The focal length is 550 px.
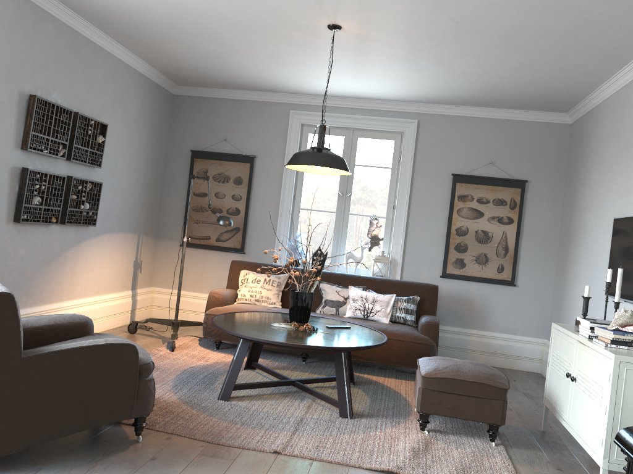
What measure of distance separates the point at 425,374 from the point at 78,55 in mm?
3781

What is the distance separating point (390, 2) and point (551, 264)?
138 inches

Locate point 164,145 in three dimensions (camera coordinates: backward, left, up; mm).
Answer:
(-6404, 1773, 1024)

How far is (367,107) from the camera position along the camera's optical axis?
611 centimetres

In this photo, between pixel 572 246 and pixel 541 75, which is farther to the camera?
pixel 572 246

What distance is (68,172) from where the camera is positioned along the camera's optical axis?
466 centimetres

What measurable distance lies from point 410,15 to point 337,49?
95 cm

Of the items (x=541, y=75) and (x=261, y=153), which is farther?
(x=261, y=153)

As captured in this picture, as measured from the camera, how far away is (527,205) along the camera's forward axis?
584cm

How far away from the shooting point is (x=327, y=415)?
3.61m

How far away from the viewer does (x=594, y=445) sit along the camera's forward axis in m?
2.84

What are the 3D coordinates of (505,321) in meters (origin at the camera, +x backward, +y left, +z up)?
(-5.85, -2.02, -0.95)

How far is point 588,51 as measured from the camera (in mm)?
4000

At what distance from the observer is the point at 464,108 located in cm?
591

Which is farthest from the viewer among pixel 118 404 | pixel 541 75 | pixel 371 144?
pixel 371 144

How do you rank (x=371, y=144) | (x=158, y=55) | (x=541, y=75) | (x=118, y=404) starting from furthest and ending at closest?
(x=371, y=144)
(x=158, y=55)
(x=541, y=75)
(x=118, y=404)

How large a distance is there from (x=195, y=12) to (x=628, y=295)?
147 inches

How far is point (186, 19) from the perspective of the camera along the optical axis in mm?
4260

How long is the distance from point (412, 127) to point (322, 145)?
220cm

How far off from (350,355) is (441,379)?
108 centimetres

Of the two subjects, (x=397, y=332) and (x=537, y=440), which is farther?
(x=397, y=332)

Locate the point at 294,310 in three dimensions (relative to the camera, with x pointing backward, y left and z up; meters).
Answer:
(-4.02, 0.16, -0.57)

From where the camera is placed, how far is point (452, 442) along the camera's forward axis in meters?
3.36
